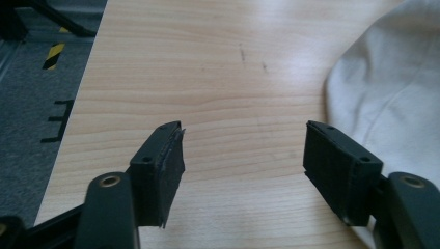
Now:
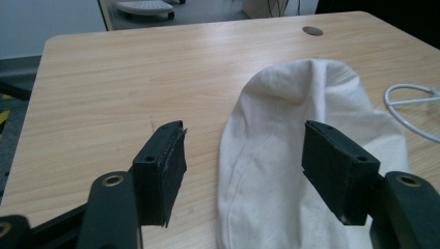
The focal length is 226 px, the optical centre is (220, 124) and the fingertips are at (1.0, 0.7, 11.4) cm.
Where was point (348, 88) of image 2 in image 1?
out of view
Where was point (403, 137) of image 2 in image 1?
out of view
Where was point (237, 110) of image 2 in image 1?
[355, 51]
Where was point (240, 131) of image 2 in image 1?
[356, 76]
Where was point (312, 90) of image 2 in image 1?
out of view
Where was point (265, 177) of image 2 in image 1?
[410, 131]
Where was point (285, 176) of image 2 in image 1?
[436, 136]
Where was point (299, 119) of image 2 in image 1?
out of view
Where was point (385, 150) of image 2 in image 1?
out of view
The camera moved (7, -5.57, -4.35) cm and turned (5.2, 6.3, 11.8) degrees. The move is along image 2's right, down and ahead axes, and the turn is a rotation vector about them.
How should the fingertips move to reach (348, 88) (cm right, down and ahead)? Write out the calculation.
Same point in image 1: out of view, so can't triangulate
Depth ≈ 21.8 cm
Right of the camera = (x − centre x) × depth ÷ focal length = (348 − 220) × 21.8 ÷ 226 = 12.3 cm
Down from the camera = (y − centre y) × depth ÷ focal length = (88 − 124) × 21.8 ÷ 226 = -3.5 cm
From the fingertips = (right, down, depth) − fingertips = (12.3, -3.5, 21.8) − (1.0, 0.7, 11.4) = (11.3, -4.2, 10.4) cm
Between the fingers? no
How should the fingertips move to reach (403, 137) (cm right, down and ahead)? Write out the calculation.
Same point in image 1: out of view, so can't triangulate
Depth ≈ 25.4 cm
Right of the camera ≈ 20.8 cm
Down from the camera ≈ 1.5 cm
From the fingertips = (right, down, depth) − fingertips = (20.8, 1.5, 25.4) − (1.0, 0.7, 11.4) = (19.8, 0.8, 14.0) cm
Between the fingers? no
